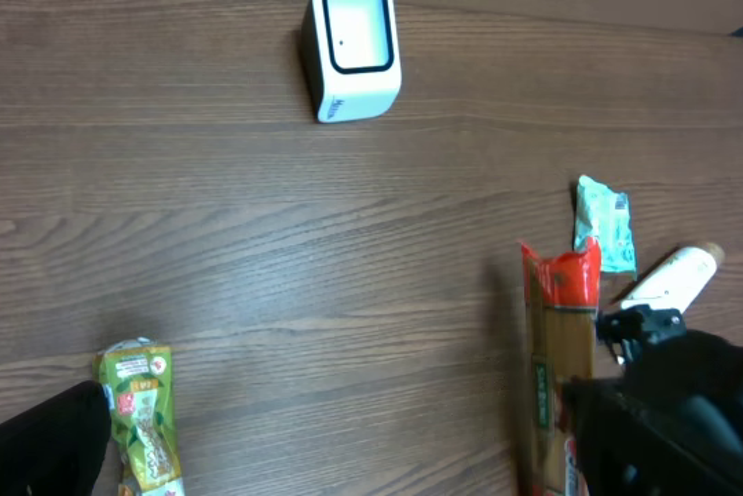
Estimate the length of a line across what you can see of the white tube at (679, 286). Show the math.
Physical size ~ 6.0 cm
Edges: (659, 266), (693, 300)
Apparent size = sqrt((693 - 659)**2 + (300 - 266)**2) = 48 px
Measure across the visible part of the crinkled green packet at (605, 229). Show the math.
Physical size ~ 11.5 cm
Edges: (605, 185), (605, 272)
Apparent size = 272 - 185 = 87 px
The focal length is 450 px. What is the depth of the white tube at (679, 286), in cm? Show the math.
Distance from the camera = focal length * physical size / apparent size = 450 * 6.0 / 48 = 56.2 cm
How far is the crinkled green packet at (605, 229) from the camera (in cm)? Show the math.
Distance from the camera = focal length * physical size / apparent size = 450 * 11.5 / 87 = 59.5 cm
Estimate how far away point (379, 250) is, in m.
0.49
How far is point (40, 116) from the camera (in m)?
0.42
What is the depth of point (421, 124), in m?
0.54
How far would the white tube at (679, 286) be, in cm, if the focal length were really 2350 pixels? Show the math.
Distance from the camera = focal length * physical size / apparent size = 2350 * 6.0 / 48 = 293.8 cm
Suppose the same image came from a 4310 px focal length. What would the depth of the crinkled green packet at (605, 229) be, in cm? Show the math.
Distance from the camera = focal length * physical size / apparent size = 4310 * 11.5 / 87 = 569.7 cm
